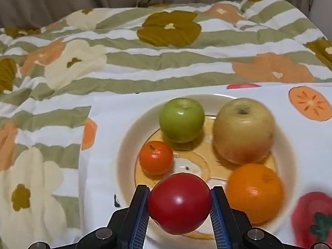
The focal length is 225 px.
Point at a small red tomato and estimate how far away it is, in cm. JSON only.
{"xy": [180, 203], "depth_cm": 10.0}
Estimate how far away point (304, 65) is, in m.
0.677
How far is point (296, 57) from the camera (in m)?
0.698
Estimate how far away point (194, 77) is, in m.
0.656
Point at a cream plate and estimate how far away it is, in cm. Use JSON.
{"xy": [289, 163], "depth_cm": 22.3}
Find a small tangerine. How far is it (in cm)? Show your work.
Position in the image: (156, 157)
Opposite edges: (138, 158), (173, 158)
Size in pixels = 173 - 138 = 35 px
Actual size ≈ 3.5 cm
Depth = focal length * actual size / size in pixels = 225 * 3.5 / 35 = 22.5 cm
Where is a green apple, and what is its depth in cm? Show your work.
Position in the image: (181, 120)
Opposite edges: (178, 97), (186, 144)
Size in pixels = sqrt((186 - 178)^2 + (144 - 97)^2) = 48 px
Actual size ≈ 5.2 cm
Depth = focal length * actual size / size in pixels = 225 * 5.2 / 48 = 24.4 cm
